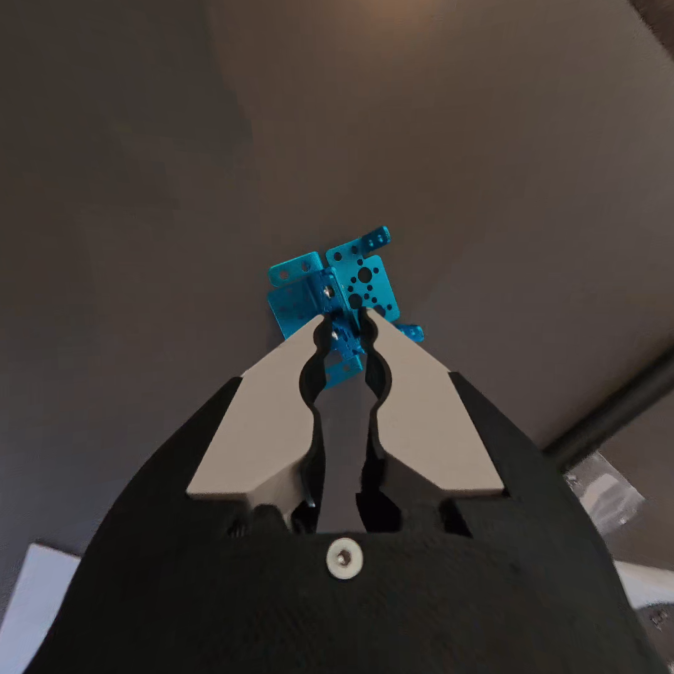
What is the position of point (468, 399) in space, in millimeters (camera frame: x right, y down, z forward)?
(37, 18, 85)

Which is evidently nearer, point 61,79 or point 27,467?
point 61,79

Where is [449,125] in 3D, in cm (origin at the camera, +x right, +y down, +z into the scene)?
(5.7, -10.6, 15.5)

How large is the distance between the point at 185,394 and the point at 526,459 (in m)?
0.171

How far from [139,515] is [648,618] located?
14.36 inches

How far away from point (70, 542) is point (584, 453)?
1.044 ft

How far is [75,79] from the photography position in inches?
5.86

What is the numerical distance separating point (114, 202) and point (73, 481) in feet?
0.533

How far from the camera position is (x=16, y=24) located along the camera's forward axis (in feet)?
0.474

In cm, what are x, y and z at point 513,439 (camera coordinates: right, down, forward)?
(4.3, 2.5, 7.2)

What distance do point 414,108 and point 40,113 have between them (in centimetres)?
17.5

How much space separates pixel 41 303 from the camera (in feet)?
0.554

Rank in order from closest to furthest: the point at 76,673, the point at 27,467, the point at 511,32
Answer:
1. the point at 76,673
2. the point at 511,32
3. the point at 27,467

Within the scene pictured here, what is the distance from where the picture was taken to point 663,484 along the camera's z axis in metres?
0.198

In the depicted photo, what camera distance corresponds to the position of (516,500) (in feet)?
0.197

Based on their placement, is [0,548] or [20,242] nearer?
[20,242]

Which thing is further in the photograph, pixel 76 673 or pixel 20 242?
pixel 20 242

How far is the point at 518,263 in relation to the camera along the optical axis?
16.9cm

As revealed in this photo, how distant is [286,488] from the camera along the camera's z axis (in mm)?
68

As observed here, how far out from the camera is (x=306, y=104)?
0.152 metres

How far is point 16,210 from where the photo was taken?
0.160 m

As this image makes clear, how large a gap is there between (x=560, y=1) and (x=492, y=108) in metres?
0.053

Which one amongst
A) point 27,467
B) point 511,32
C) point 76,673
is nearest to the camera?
point 76,673
